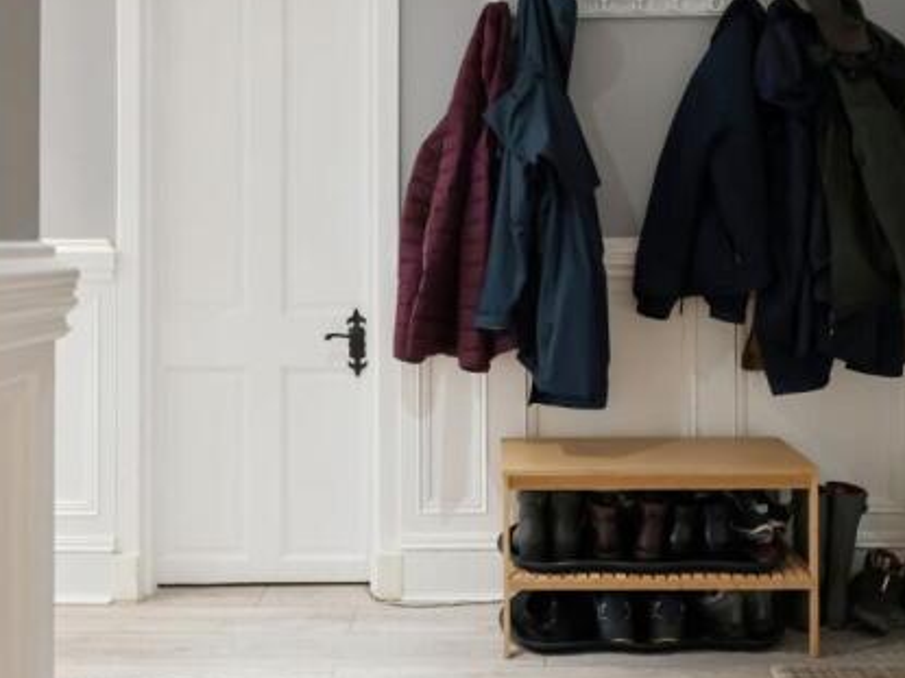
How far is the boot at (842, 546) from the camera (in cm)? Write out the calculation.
Opposite edges: (843, 482), (843, 626)
Actual span: about 41.7 cm
Span in pixels = 626 - 482 = 144 px
Focal length: about 950 px
Depth = focal length * actual span / span in pixels = 950 * 41.7 / 144 = 275.1 cm
